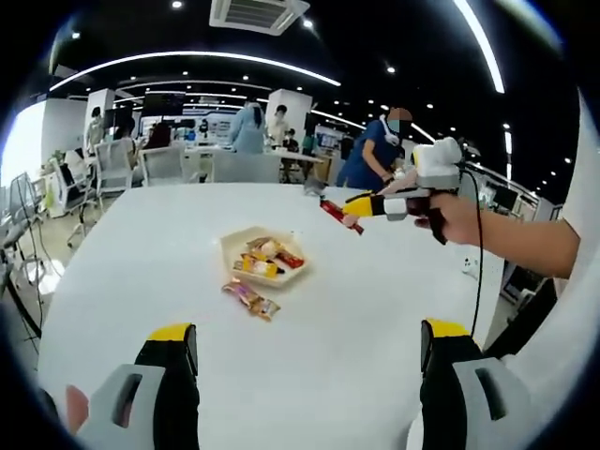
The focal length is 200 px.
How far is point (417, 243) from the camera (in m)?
0.728
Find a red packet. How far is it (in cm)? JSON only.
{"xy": [328, 205], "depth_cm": 32.7}
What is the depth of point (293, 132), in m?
4.589
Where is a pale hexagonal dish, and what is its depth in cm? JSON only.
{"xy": [234, 243], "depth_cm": 46.4}
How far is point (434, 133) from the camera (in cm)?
452.8
